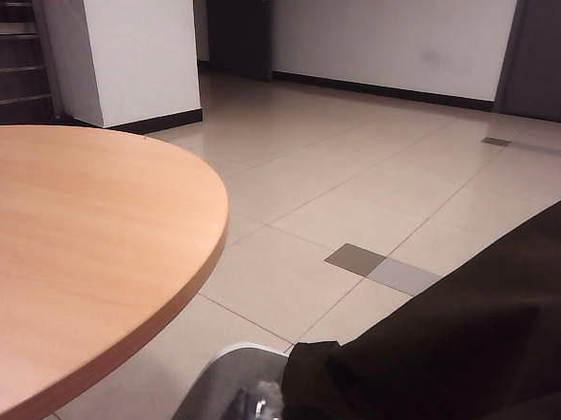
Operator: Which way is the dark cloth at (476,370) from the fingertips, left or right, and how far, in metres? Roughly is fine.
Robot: Right 0.18 m.
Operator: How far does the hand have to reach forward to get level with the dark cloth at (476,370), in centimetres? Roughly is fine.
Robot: 22 cm.
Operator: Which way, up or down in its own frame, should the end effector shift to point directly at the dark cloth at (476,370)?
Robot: Down.
